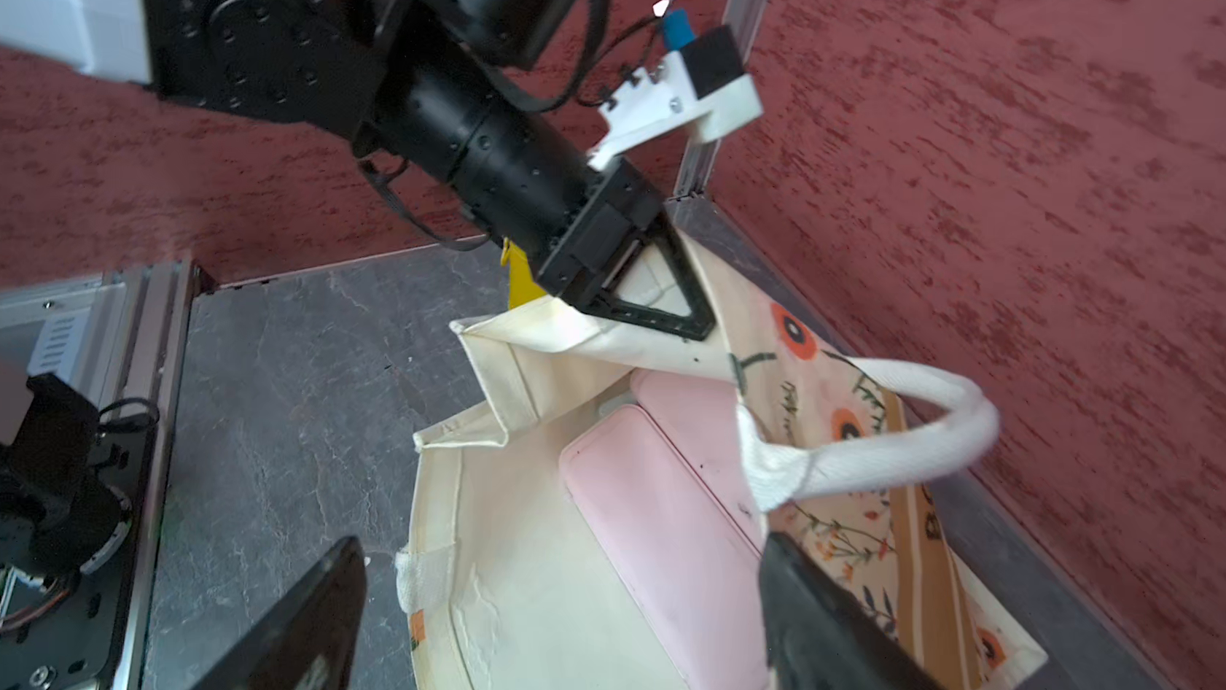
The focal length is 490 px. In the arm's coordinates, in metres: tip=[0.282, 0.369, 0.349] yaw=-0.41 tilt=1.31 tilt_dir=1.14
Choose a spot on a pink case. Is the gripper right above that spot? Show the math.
Pink case: pixel (665, 544)
Spot straight below the gripper: below the picture
Error right in the picture ≈ 0.104 m
Error up in the picture ≈ 0.124 m
Picture right, in the arm's axes = (cos(yaw), sin(yaw)) = (cos(-0.41), sin(-0.41)) = (0.917, -0.399)
Picture up, in the arm's axes = (-sin(yaw), cos(yaw)) = (0.399, 0.917)
Move = error right · picture right + error up · picture up = 0.104 · (0.917, -0.399) + 0.124 · (0.399, 0.917) = (0.145, 0.072) m
Target = tip + move = (0.282, 0.369) + (0.145, 0.072) = (0.427, 0.441) m
Distance to move = √(0.145² + 0.072²) = 0.162 m
Lined up (within 0.02 m)? 0.162 ≥ 0.02, so no
